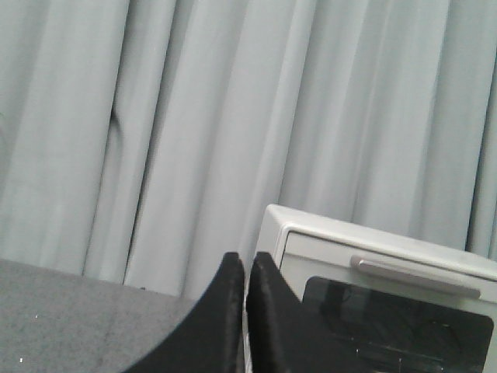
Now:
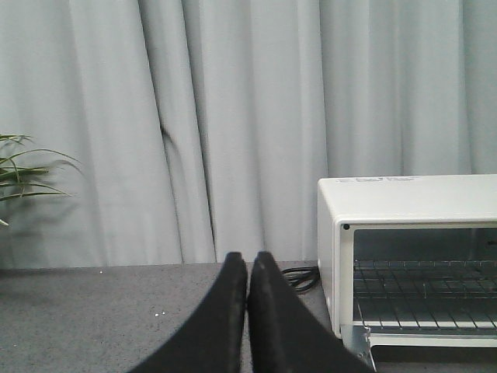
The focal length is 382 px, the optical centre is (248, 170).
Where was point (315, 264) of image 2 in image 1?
hidden
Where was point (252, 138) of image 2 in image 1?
[208, 151]
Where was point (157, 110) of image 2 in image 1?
[113, 91]
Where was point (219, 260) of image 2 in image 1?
[128, 282]
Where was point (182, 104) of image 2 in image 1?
[144, 91]
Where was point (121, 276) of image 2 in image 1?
out of view
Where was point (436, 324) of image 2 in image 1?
out of view
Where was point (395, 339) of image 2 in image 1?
out of view
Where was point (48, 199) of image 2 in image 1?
out of view
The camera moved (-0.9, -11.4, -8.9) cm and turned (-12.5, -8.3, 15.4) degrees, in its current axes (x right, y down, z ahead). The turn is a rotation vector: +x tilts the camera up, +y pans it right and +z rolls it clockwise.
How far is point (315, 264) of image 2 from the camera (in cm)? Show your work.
In image 1: hidden, so can't triangulate
Depth ≈ 79.8 cm
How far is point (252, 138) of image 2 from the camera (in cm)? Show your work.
In image 1: (208, 151)
Lens distortion: small
Without the rotation = (208, 151) rotated by (12.5, 8.3, -15.4) degrees = (248, 71)
Parallax in y = 71 - 138 = -67 px
Pixels from centre = 71 - 170 = -99 px
Depth = (focal length × move down - pixels from centre × move ahead) / parallax = (382 × (-11.4) - (-99) × (-8.9)) / (-67) = (-4354.8 - 881.1) / (-67) = -5235.9 / (-67) = 78.1 cm
